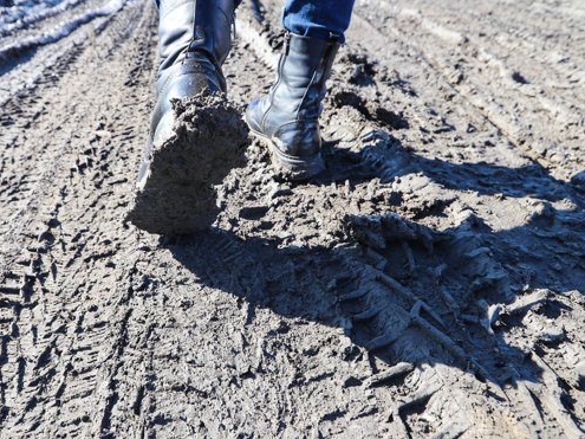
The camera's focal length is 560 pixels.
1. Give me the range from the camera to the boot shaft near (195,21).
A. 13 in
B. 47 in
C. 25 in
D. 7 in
C. 25 in
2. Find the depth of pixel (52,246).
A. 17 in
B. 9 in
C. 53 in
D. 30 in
D. 30 in
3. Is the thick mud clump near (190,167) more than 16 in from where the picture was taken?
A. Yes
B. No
A. Yes
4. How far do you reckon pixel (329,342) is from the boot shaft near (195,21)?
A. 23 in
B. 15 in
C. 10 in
B. 15 in
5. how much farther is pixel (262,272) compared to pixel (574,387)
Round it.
6 in
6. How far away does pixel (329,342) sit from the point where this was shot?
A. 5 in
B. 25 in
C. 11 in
B. 25 in
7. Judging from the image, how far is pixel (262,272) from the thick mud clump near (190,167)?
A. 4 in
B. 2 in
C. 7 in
C. 7 in
